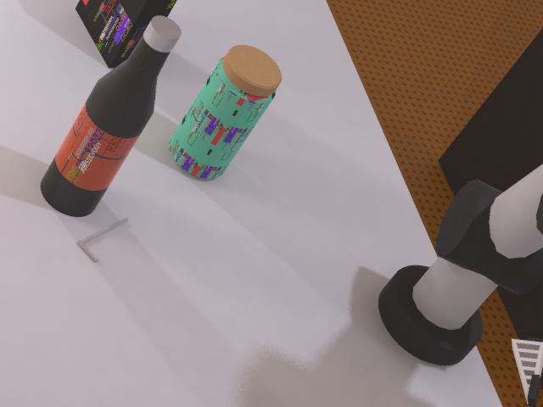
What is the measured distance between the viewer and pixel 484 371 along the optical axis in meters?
1.689

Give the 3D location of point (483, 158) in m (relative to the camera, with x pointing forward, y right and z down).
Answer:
(3.414, 0.456, -0.098)

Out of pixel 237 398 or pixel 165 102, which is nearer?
pixel 237 398

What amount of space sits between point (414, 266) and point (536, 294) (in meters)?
1.581

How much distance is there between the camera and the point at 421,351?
1.640 metres

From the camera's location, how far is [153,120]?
1707 millimetres

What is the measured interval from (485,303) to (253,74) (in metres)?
1.782

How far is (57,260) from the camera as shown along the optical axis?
149.9 centimetres

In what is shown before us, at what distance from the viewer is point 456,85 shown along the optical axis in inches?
149.96

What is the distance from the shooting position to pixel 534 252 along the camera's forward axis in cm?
156.4

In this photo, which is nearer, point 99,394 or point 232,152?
point 99,394

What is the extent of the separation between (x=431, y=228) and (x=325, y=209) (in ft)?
5.416

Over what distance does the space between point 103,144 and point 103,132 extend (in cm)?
1.4

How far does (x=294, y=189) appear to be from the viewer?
5.723 feet

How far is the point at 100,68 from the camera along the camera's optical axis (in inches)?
67.91

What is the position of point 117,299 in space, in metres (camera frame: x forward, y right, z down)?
(1.502, -0.146, 0.091)

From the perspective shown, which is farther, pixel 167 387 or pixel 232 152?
pixel 232 152
